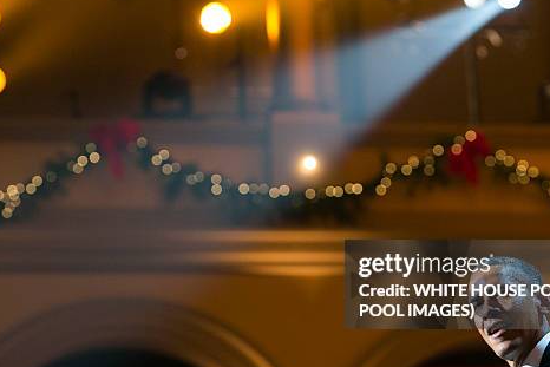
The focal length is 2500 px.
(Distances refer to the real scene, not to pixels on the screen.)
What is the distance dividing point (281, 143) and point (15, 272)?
2.32 meters

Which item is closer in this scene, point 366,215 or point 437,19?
point 366,215

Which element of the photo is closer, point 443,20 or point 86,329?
point 86,329

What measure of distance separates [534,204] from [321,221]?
1652mm

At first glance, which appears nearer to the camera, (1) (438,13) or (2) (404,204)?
(2) (404,204)

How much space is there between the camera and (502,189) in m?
17.3

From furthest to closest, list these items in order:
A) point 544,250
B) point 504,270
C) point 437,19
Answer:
point 437,19 → point 544,250 → point 504,270

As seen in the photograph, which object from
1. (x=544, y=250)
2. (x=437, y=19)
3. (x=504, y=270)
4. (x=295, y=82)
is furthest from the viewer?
(x=437, y=19)

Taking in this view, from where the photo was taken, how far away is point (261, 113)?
20.6 m

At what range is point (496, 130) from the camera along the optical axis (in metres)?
17.4

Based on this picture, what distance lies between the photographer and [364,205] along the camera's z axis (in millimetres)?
16811

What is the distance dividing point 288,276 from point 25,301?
5.60 feet

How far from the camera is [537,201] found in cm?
1725

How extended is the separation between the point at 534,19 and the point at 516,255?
23.4 feet

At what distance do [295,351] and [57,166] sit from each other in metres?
1.99

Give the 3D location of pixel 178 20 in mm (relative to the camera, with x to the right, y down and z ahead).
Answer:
(-819, -1387, 21326)

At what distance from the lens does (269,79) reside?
20.9 m

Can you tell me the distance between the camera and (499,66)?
2194 centimetres

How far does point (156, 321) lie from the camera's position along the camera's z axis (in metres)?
16.1

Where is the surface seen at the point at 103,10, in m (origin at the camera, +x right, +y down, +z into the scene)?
(-1.45, -1.46, 21.11)

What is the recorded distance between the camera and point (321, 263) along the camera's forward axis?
53.2 feet

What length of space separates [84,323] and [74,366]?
2.95 feet

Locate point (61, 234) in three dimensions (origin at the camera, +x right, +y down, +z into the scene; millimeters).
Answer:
(-1360, 324, 15969)
